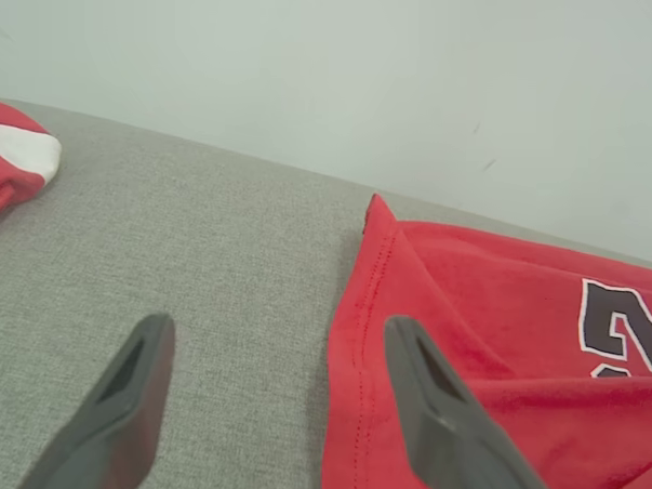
Query: How much extra distance from the camera does the point at <421, 62> have compared with the point at <134, 240> in m? Answer in a sentence.
Result: The range offset of the point at <421, 62> beyond the point at <134, 240> is 0.329 meters.
Query: How much extra distance from the camera does the point at <603, 290> have compared with the hem at <359, 412> in m? Answer in a sentence.
Result: The range offset of the point at <603, 290> beyond the hem at <359, 412> is 0.104 meters.
Query: How much extra distance from the camera does the point at <120, 50> have compared with the point at <251, 478> in m? Answer in a sentence.
Result: The range offset of the point at <120, 50> beyond the point at <251, 478> is 0.403 meters.
Query: Depth estimate for the point at <317, 159>, please. I need it in m. Answer in a sentence.
Result: From where the picture was taken, the point at <317, 159> is about 0.651 meters away.
